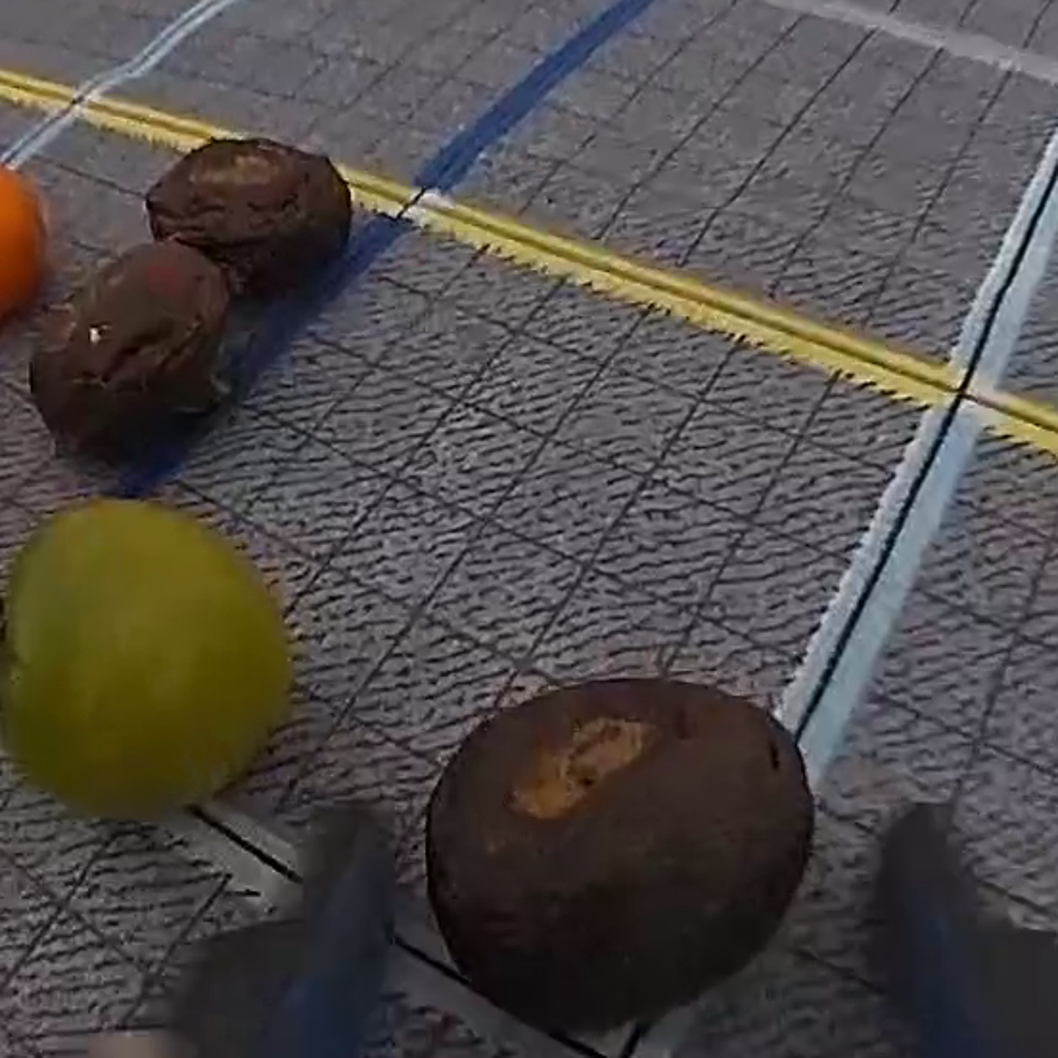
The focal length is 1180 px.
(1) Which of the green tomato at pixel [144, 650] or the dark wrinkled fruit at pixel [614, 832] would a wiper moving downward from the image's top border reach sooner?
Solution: The green tomato
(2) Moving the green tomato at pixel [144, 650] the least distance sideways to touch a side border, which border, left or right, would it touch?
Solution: Left
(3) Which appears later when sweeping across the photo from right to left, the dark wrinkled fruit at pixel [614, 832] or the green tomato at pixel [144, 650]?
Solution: The green tomato
